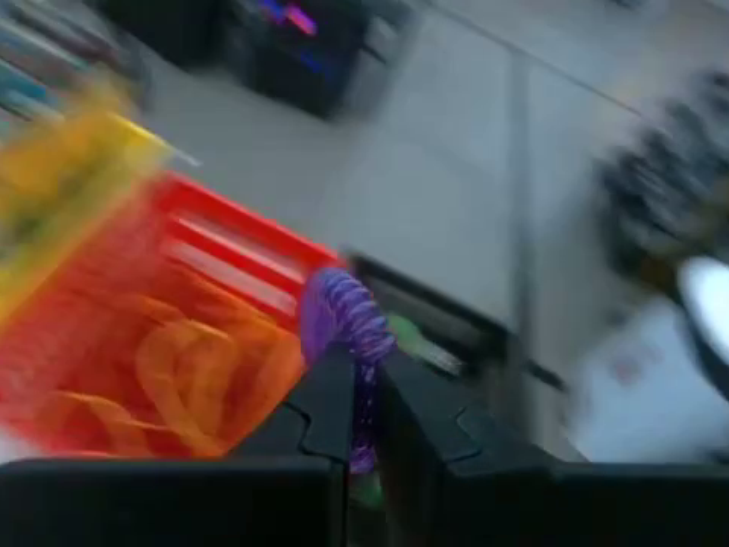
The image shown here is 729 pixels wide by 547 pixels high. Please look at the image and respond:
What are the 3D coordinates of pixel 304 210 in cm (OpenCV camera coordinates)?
(-23.1, -23.9, 185.7)

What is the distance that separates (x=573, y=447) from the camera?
164.1 centimetres

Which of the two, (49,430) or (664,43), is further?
(664,43)

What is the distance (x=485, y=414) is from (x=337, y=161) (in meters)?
2.148

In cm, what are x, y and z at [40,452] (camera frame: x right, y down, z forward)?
(-13.7, 7.5, 19.3)

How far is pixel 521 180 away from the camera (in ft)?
8.989

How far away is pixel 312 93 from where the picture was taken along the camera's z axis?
7.445 ft

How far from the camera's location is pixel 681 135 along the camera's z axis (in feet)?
8.155

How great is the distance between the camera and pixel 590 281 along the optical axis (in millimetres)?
2337

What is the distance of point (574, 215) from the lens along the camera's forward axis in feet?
8.911

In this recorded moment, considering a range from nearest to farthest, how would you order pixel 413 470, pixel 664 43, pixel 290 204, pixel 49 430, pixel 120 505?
pixel 120 505, pixel 413 470, pixel 49 430, pixel 290 204, pixel 664 43

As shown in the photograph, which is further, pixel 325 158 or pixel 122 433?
pixel 325 158

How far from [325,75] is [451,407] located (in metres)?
2.343

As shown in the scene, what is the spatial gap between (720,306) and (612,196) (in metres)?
1.602

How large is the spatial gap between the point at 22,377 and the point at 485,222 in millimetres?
2258

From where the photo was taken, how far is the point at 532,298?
6.800 feet

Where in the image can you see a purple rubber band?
[348, 328]

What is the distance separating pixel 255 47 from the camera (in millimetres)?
2163
